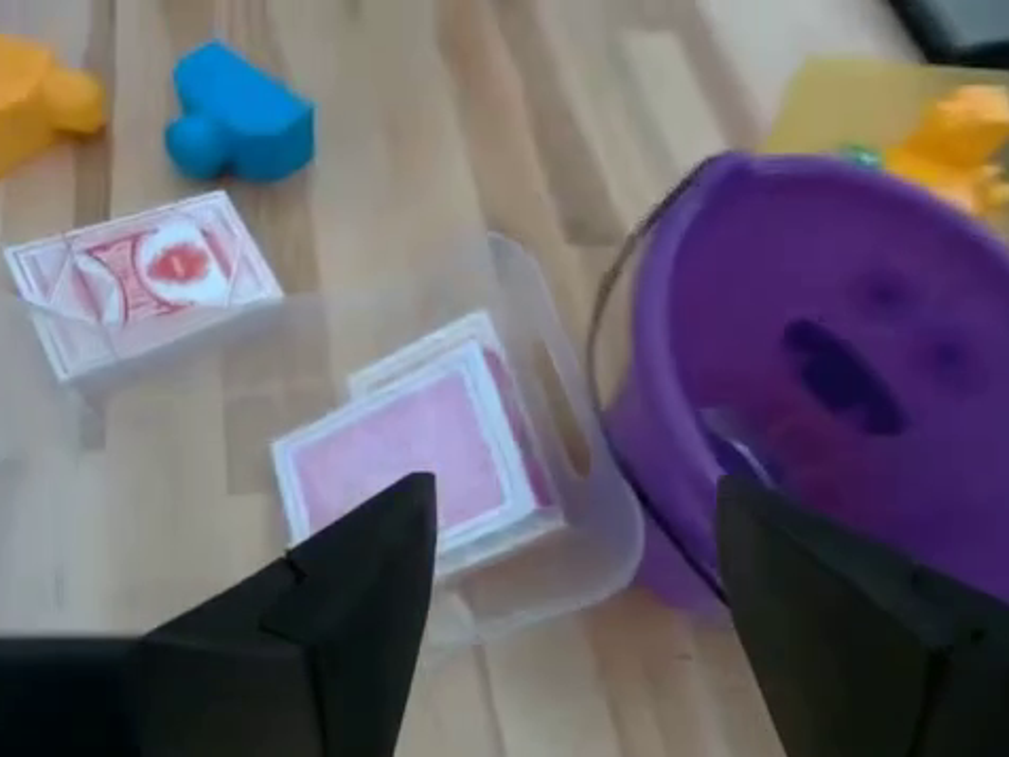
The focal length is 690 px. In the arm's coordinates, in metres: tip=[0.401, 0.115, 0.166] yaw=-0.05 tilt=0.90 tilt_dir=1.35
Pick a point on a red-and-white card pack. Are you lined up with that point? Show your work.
Red-and-white card pack: at (147, 278)
Going straight down, the gripper lands at: (440, 661)
Offset right in the image ~ -0.133 m
Offset up in the image ~ 0.141 m
Image right, in the arm's axes = (cos(yaw), sin(yaw)) = (cos(-0.05), sin(-0.05)) = (0.999, -0.050)
Image up, in the arm's axes = (-sin(yaw), cos(yaw)) = (0.050, 0.999)
Move = offset right * image right + offset up * image up = -0.133 * (0.999, -0.050) + 0.141 * (0.050, 0.999) = (-0.126, 0.148) m
Goal = tip + move = (0.401, 0.115) + (-0.126, 0.148) = (0.275, 0.263) m
Distance to move = sqrt((-0.126)**2 + 0.148**2) = 0.194 m
Lined up (within 0.02 m)? 0.194 >= 0.02, so no
